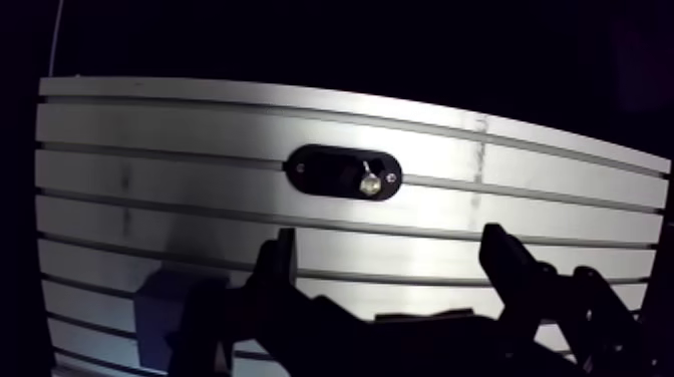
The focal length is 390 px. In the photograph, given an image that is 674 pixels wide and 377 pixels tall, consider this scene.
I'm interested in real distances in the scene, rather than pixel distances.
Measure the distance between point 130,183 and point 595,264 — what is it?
53.7 centimetres

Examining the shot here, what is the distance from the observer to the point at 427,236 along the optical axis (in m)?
0.372

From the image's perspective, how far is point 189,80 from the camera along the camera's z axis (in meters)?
0.335

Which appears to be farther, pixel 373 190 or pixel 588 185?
pixel 588 185

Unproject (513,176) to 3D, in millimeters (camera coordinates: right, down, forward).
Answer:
(196, -16, 363)

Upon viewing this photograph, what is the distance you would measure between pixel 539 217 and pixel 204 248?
0.350 m

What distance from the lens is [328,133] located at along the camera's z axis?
0.348 metres

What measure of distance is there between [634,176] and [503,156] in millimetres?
214

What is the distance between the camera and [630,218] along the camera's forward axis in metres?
0.379

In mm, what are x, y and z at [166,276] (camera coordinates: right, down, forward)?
(-148, 80, 340)

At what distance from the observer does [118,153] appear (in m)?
0.343

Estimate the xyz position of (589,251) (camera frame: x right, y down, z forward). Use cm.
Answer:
(32.3, 7.1, 38.1)

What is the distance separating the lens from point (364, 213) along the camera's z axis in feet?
1.182

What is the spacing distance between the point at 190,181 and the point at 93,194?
111 millimetres

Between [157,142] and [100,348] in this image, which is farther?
[100,348]

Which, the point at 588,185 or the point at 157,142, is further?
the point at 588,185

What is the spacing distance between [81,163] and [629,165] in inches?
25.07

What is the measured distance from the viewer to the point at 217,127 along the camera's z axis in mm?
343

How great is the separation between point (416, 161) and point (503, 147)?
96mm

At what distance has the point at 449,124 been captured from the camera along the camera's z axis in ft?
1.158

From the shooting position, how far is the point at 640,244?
0.392m
